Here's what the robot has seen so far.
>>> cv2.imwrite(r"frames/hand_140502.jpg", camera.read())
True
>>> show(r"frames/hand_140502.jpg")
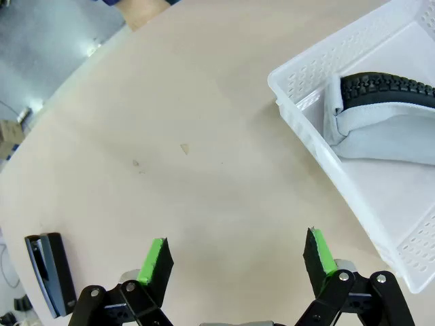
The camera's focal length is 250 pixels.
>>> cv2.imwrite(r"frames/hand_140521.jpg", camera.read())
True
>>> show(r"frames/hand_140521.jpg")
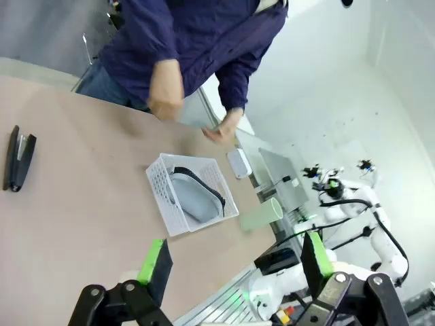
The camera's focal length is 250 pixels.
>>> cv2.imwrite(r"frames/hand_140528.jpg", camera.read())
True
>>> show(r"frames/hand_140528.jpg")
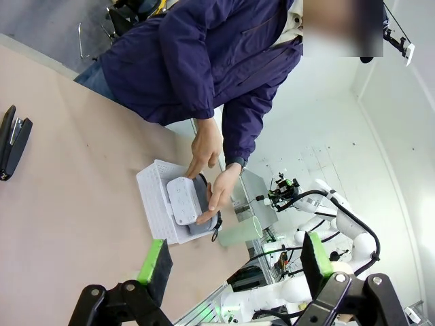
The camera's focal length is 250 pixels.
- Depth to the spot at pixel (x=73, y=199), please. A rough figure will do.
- Maybe 40cm.
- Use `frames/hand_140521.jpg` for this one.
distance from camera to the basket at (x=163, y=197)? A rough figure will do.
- Roughly 61cm.
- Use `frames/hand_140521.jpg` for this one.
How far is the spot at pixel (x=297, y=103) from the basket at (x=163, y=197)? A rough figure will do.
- 324cm
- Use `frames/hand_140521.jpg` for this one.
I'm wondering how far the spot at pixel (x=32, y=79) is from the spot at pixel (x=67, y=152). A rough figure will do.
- Roughly 131cm in a straight line.
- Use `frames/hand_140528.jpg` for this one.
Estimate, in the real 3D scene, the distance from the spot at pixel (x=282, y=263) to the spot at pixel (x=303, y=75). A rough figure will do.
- I'd say 212cm.
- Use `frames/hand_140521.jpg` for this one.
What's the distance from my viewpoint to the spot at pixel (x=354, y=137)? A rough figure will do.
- Estimated at 297cm.
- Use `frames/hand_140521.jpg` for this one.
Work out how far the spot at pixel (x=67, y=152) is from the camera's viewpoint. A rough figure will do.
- Close to 46cm.
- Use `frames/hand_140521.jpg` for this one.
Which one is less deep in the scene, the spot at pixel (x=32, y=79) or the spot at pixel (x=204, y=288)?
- The spot at pixel (x=204, y=288) is closer.
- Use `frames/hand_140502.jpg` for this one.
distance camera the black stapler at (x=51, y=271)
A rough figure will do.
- The camera is 24cm from the black stapler at (x=51, y=271).
